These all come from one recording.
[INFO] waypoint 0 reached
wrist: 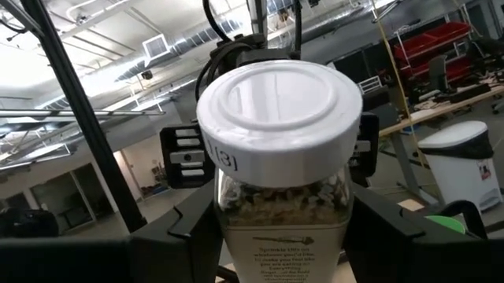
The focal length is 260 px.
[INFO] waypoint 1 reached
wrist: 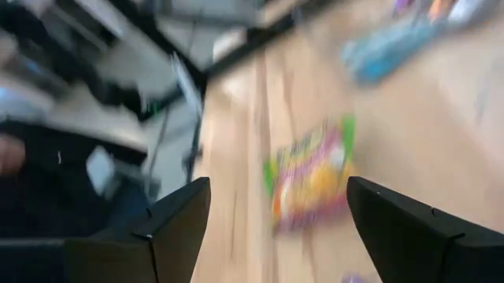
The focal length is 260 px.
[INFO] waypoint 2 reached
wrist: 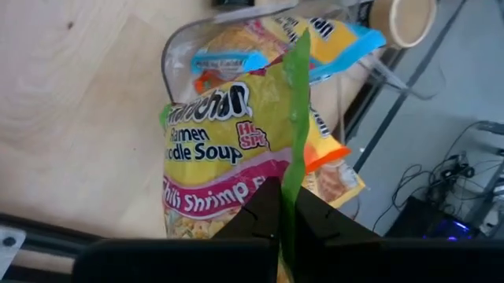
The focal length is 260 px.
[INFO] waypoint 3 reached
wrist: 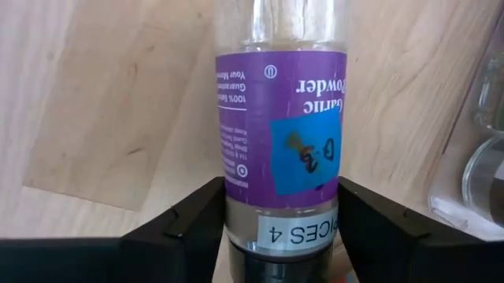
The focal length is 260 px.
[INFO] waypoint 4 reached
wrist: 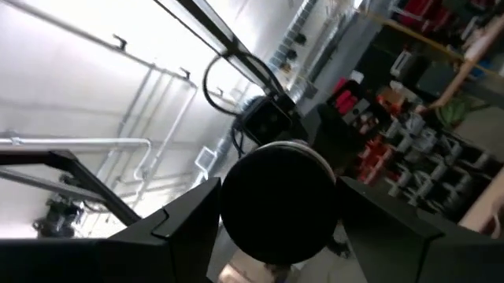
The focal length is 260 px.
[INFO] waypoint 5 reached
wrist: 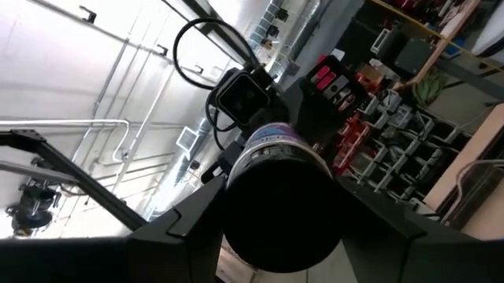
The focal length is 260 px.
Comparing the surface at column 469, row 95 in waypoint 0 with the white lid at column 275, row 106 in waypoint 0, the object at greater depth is the surface at column 469, row 95 in waypoint 0.
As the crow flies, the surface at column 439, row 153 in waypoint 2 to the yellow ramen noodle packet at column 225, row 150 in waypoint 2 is 8.4 ft.
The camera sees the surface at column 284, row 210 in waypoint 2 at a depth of 0.3 ft.
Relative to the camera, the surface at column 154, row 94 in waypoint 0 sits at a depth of 16.3 ft.
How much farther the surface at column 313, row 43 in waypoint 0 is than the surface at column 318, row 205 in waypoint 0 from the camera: 15.8 ft.
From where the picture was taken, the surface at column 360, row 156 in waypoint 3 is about 0.4 ft away.
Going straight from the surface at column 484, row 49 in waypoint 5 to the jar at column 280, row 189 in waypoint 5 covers 7.1 ft.
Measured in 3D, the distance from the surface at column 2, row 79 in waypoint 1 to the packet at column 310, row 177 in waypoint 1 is 18.3 ft.
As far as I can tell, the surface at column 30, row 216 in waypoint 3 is 0.3 ft from the camera.
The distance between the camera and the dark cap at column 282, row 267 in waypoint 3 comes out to 0.3 ft.
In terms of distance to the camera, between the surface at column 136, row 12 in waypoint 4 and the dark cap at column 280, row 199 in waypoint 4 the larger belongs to the surface at column 136, row 12 in waypoint 4.
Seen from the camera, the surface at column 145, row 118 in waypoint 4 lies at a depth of 9.7 ft.
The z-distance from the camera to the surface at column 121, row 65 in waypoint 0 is 13.0 ft.
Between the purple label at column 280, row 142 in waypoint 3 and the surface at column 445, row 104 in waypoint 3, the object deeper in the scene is the surface at column 445, row 104 in waypoint 3.
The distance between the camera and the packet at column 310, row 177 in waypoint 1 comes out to 0.9 ft.
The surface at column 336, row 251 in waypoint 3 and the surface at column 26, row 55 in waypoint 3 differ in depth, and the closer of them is the surface at column 26, row 55 in waypoint 3.
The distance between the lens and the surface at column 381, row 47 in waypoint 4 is 13.5 ft.
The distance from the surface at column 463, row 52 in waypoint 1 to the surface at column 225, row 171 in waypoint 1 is 1.2 ft.
